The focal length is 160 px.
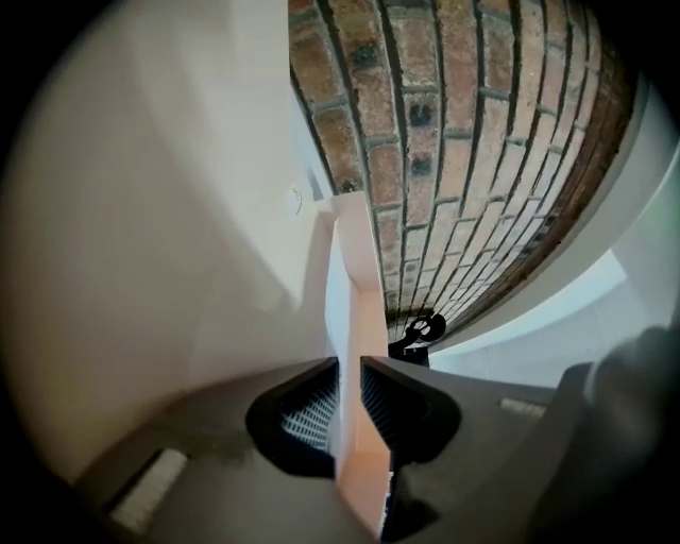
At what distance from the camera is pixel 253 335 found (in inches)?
2.93

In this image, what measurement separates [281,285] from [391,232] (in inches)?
11.45

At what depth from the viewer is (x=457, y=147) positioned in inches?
6.79

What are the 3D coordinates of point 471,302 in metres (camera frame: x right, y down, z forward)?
(0.648, 0.136, 0.695)

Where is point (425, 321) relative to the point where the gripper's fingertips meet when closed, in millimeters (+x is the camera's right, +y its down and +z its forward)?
(442, 201, 714)

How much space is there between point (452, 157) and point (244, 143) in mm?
276

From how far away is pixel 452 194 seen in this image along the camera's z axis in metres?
0.24

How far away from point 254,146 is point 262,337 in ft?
0.39

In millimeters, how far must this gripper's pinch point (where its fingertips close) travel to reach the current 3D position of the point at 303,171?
172

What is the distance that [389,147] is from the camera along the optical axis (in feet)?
0.62

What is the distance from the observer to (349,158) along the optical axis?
20.7 cm

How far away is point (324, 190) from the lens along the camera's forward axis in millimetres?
209

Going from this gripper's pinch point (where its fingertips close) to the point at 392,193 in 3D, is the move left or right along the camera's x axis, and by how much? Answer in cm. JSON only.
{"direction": "right", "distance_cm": 7.5}

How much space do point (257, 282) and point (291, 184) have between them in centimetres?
9.1

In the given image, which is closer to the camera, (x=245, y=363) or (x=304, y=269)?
(x=245, y=363)

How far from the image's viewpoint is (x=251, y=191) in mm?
80

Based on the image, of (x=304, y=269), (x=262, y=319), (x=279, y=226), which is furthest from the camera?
(x=304, y=269)

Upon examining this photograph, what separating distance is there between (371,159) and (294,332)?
0.25 metres

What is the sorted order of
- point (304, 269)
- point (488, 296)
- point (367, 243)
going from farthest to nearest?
point (488, 296) > point (367, 243) > point (304, 269)

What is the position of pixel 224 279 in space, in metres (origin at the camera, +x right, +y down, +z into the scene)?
(-0.055, 0.002, 0.063)

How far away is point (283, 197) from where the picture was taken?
0.11m

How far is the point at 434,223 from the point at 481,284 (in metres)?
0.45

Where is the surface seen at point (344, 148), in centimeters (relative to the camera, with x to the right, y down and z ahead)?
(0.0, -18.2, 19.3)

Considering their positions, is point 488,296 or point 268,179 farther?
point 488,296

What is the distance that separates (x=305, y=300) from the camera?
130mm

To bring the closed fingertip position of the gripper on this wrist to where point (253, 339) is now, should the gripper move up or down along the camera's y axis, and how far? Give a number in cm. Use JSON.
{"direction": "up", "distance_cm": 2.0}

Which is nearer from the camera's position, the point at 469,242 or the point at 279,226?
the point at 279,226
